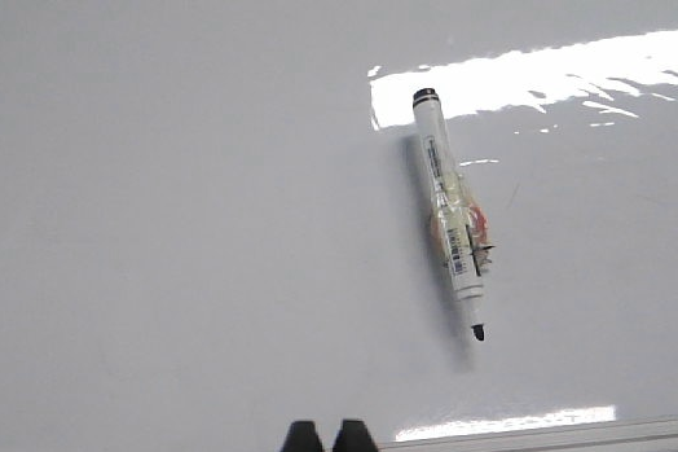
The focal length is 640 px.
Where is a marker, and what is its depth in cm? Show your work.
Location: (453, 207)
Edges: (423, 90), (480, 301)
Span in the image = √((480 - 423)² + (301 - 90)²) = 219 px
Actual span ≈ 11.8 cm
Distance = focal length × actual span / span in the image = 640 × 11.8 / 219 = 34.5 cm
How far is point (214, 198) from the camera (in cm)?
35.4
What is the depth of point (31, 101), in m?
0.37
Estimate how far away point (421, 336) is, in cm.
33.1
